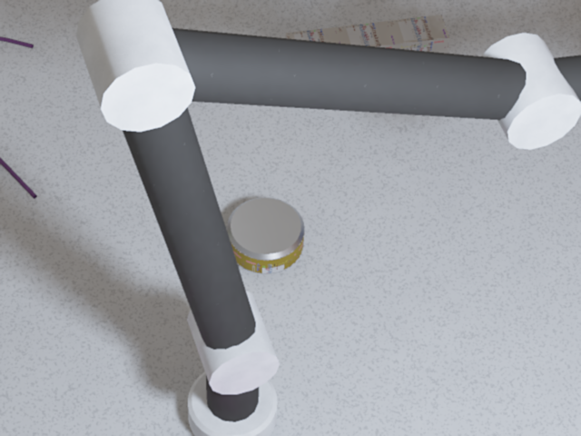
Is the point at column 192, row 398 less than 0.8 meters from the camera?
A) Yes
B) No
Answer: B
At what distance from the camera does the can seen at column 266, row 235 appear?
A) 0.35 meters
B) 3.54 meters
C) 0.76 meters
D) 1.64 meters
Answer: D
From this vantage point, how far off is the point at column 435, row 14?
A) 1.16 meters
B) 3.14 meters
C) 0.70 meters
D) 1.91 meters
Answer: D
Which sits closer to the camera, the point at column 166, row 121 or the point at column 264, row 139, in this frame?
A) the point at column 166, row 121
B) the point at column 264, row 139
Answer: A
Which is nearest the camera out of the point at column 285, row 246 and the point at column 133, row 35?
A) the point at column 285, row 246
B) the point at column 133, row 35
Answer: B
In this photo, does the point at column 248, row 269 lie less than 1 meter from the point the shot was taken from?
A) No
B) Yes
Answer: A
